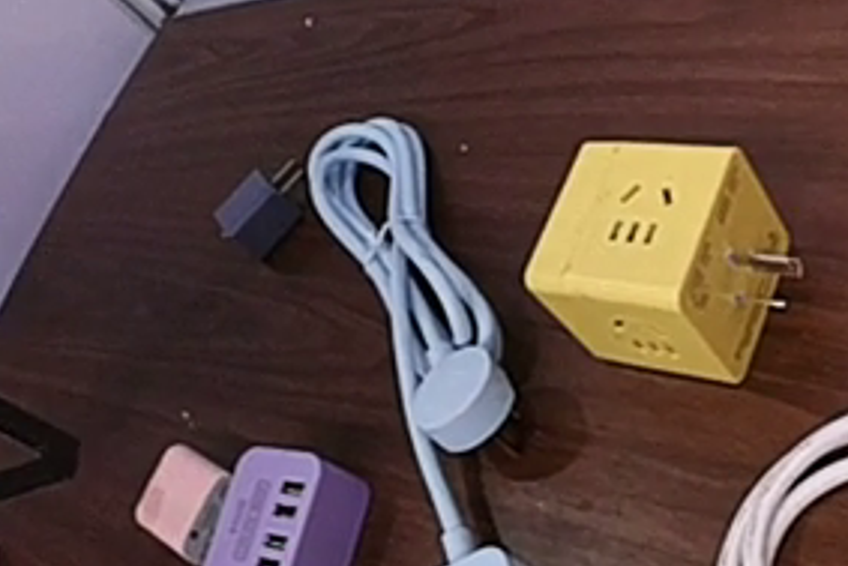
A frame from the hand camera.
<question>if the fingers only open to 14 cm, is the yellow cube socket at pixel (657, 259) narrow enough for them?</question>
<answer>yes</answer>
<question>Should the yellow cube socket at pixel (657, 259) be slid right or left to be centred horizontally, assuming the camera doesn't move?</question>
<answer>left</answer>
